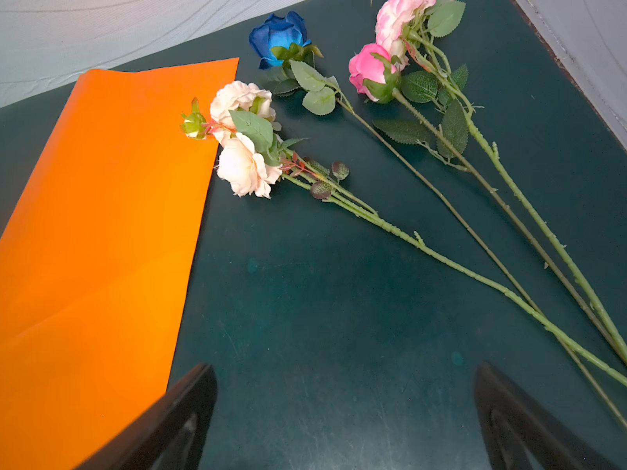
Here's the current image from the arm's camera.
If the camera pans left, will the leaf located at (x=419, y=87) drift toward the middle of the frame?
no
Cutting the print down the middle and keeping only the right piece, would you still have most of the leaf?
yes
